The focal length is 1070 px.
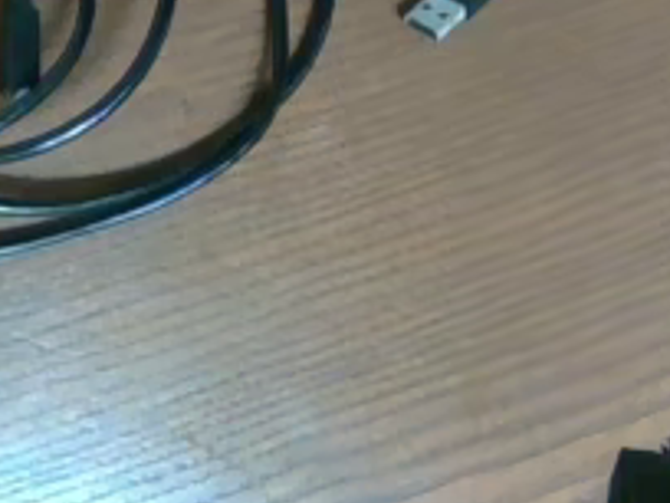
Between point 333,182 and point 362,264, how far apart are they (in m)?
0.025

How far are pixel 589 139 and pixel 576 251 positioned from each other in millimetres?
35

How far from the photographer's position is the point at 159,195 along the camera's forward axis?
27.7 cm

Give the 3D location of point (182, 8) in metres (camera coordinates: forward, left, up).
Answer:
(0.281, 0.041, 0.065)

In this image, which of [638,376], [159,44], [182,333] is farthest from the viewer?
[638,376]

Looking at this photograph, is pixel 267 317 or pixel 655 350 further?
pixel 655 350

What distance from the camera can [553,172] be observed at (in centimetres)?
33.0

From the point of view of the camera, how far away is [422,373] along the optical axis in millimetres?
315

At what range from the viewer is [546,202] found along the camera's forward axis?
0.330m

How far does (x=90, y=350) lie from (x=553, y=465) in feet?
0.475

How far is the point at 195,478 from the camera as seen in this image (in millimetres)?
289

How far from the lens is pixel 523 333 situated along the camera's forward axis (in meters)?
0.328

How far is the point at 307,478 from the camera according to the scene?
30.2cm

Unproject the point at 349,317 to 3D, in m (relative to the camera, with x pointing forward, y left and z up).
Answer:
(0.305, -0.003, -0.018)

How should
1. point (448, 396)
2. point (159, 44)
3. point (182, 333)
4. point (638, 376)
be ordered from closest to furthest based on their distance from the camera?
point (159, 44) < point (182, 333) < point (448, 396) < point (638, 376)

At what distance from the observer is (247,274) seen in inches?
11.50

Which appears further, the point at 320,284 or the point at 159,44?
the point at 320,284

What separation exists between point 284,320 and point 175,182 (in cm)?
4.9

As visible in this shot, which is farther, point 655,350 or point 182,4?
point 655,350

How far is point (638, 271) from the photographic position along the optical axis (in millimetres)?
344

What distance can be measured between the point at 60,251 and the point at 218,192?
0.045 metres

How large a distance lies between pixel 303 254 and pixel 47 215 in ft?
0.235

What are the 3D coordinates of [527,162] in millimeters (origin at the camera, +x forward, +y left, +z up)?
(326, -57, 27)
